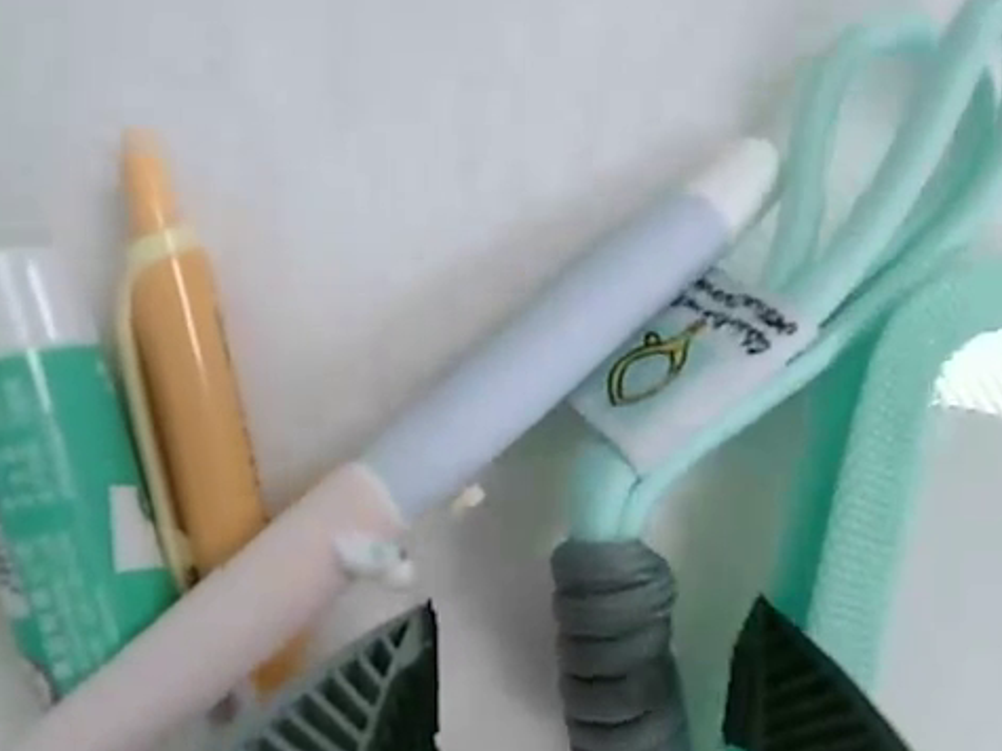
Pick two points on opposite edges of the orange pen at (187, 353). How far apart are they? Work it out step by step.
True span ~ 1.4 cm
Opposite edges: (120, 368), (225, 345)
Apparent span = sqrt((225 - 120)**2 + (368 - 345)**2) = 107 px
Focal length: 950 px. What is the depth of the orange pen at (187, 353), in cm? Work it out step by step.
Depth = focal length * true span / apparent span = 950 * 1.4 / 107 = 12.4 cm
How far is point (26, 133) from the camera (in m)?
0.134
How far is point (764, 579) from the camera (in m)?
0.145
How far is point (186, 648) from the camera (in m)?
0.113
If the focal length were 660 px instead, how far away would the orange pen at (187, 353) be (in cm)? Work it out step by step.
Depth = focal length * true span / apparent span = 660 * 1.4 / 107 = 8.6 cm
